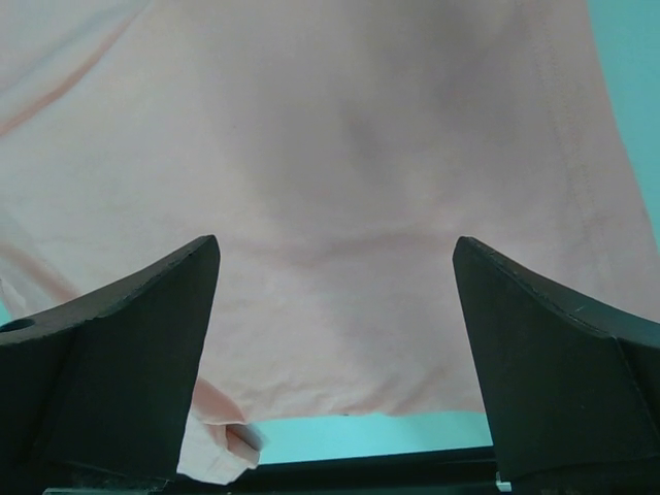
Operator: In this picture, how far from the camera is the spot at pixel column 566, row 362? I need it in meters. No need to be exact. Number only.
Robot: 0.08
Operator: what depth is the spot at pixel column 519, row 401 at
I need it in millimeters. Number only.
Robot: 98
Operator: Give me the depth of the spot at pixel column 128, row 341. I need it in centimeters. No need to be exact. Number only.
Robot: 9
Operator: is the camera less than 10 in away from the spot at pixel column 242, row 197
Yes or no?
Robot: no
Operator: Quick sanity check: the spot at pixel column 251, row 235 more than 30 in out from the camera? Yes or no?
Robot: no
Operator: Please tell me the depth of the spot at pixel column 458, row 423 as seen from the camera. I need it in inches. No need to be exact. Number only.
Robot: 11
